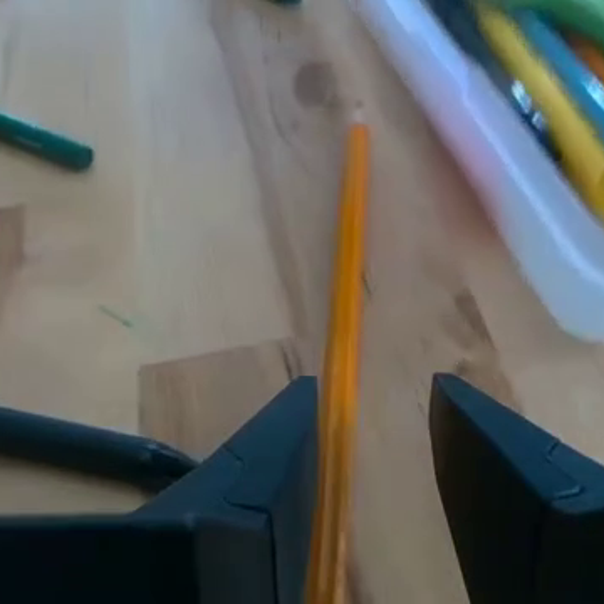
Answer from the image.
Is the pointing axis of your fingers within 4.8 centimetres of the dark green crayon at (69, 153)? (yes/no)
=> No.
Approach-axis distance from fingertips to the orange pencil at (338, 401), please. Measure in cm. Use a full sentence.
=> For the fingertips to be even with the orange pencil at (338, 401), the arm must advance 1.0 centimetres.
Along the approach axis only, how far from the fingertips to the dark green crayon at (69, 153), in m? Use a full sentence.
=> Projected onto the approach axis, the distance from the fingertips to the dark green crayon at (69, 153) comes to 0.079 metres.
